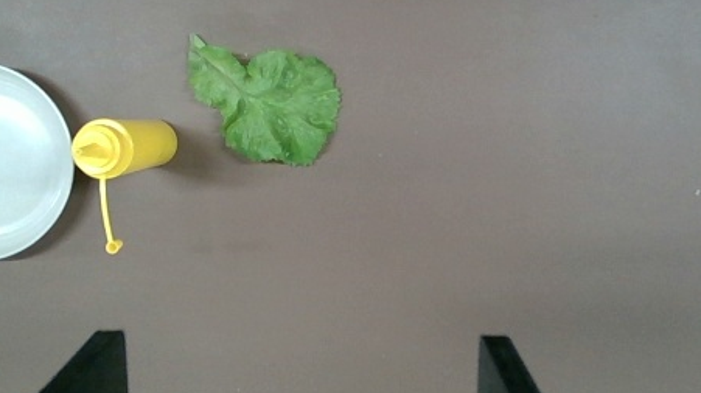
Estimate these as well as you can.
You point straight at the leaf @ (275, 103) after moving 56 mm left and 35 mm up.
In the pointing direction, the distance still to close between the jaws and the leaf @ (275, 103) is 443 mm.
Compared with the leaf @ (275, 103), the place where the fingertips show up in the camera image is lower.
